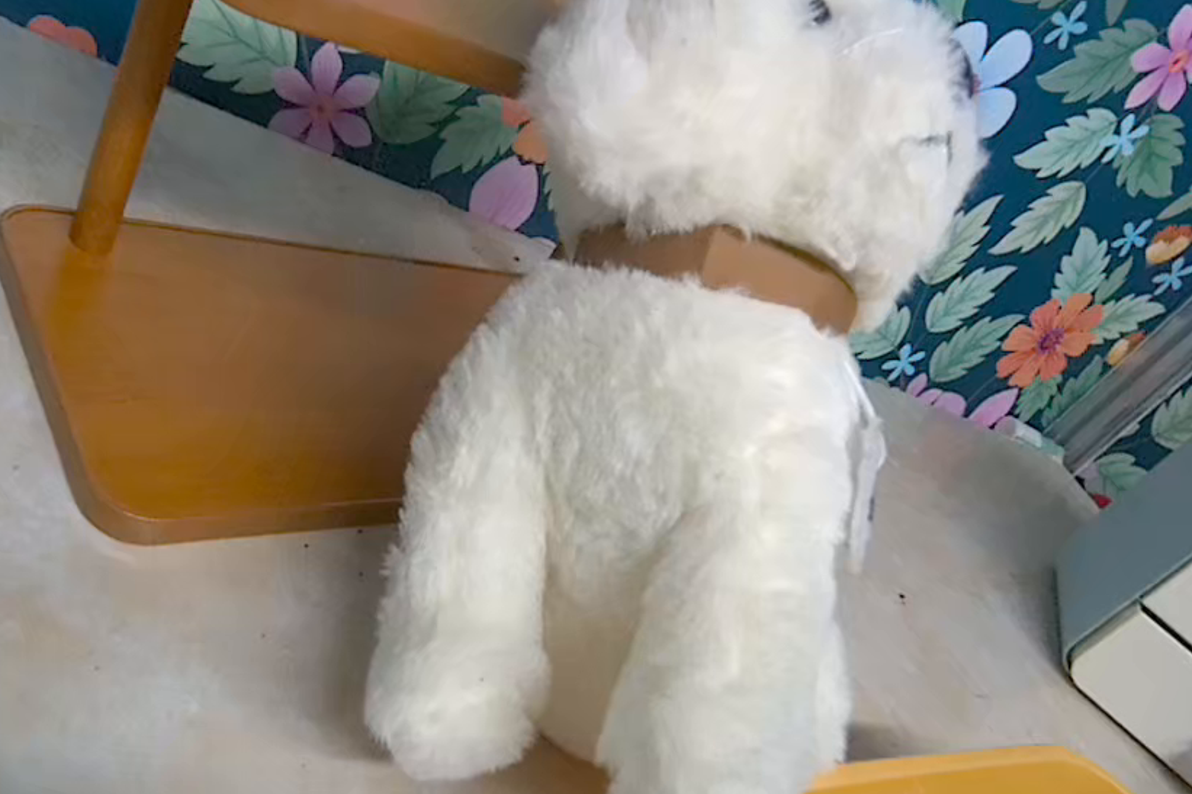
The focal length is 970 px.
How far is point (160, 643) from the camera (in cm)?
26.2
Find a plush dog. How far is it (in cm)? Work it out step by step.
Location: (651, 434)
Edges: (483, 322), (870, 414)
Apparent span = sqrt((870 - 483)^2 + (414 - 322)^2) = 398 px
Physical span: about 10.1 cm
Distance = focal length * physical span / apparent span = 970 * 10.1 / 398 = 24.6 cm
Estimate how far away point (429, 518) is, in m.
0.255
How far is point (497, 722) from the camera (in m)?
0.235
